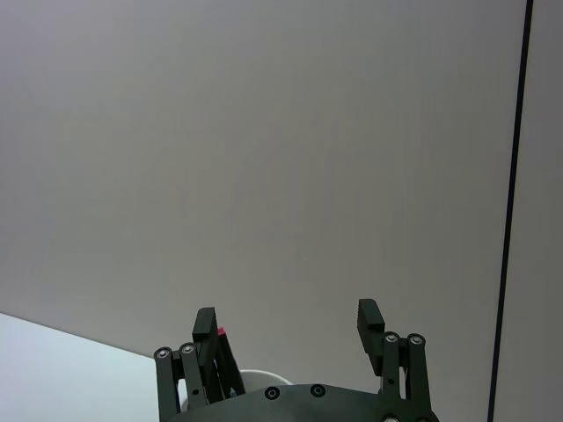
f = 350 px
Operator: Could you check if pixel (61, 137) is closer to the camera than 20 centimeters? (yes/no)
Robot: No.
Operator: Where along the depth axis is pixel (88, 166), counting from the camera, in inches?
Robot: 19.1 inches.
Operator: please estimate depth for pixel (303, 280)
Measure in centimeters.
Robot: 38.7 centimeters.
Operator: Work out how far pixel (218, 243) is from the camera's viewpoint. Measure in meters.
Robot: 0.427 meters.
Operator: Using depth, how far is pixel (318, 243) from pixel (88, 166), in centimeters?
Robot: 34.5 centimeters.
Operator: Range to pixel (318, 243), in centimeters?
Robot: 36.9 centimeters.
